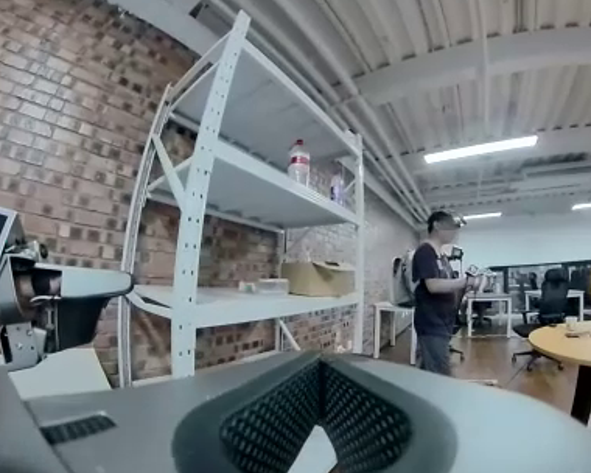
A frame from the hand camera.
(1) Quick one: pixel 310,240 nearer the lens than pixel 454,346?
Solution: yes
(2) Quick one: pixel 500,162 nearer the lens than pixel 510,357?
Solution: no
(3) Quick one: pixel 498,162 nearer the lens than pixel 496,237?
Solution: yes
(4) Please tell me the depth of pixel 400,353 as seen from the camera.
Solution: 9.1 feet
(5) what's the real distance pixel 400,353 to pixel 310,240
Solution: 7.2 feet
